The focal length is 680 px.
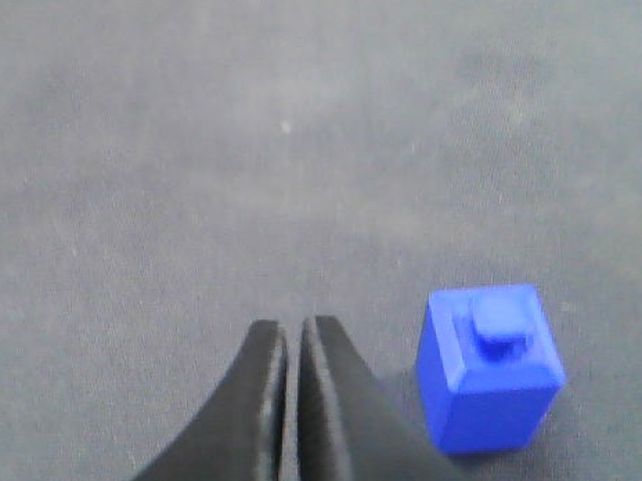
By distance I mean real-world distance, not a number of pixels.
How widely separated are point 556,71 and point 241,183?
239 mm

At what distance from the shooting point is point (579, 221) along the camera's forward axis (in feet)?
1.311

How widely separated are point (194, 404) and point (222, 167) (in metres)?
0.156

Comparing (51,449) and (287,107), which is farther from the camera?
(287,107)

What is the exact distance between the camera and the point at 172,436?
1.065ft

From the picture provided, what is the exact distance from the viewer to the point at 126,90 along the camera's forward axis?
1.554ft

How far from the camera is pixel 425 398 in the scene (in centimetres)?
32.5

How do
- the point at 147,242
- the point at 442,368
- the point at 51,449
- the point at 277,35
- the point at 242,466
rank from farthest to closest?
the point at 277,35 > the point at 147,242 > the point at 51,449 > the point at 442,368 > the point at 242,466

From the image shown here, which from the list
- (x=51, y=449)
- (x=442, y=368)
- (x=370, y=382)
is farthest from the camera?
(x=51, y=449)

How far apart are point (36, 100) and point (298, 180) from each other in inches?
7.90

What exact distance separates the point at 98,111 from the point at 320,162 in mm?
160

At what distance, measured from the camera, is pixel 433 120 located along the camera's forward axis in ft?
1.484

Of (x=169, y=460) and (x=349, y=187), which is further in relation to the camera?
(x=349, y=187)

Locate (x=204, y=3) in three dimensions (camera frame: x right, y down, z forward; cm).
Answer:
(-9.4, -19.1, 53.8)

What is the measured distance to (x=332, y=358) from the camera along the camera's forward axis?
105 millimetres

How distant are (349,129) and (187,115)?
110mm

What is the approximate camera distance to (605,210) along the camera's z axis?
1.328 feet

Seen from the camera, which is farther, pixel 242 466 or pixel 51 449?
pixel 51 449

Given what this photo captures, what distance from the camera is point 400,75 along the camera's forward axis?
1.579 feet

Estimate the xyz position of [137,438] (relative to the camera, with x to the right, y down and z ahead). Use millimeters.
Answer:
(-85, 92, 324)

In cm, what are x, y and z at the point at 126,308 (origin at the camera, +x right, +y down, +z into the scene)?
(-10.4, 3.7, 36.6)

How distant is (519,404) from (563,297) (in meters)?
0.110

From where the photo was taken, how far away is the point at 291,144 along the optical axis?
0.439 metres
